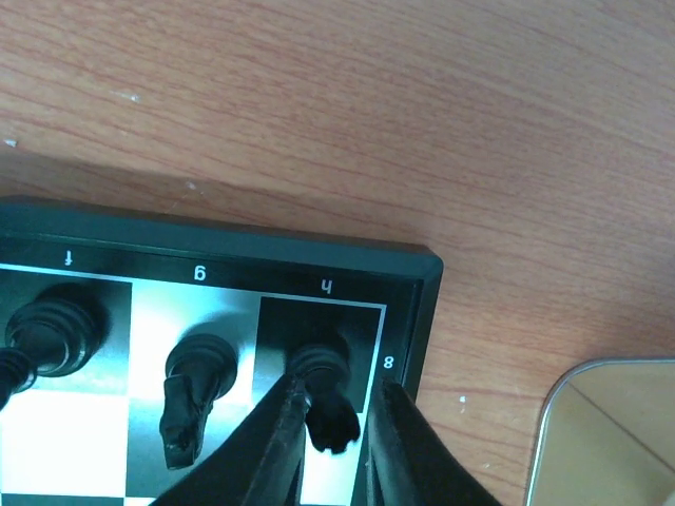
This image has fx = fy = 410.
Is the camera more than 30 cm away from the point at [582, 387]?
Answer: no
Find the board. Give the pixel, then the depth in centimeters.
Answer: [212, 254], 10.2 cm
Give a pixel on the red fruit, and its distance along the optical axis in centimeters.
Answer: no red fruit visible
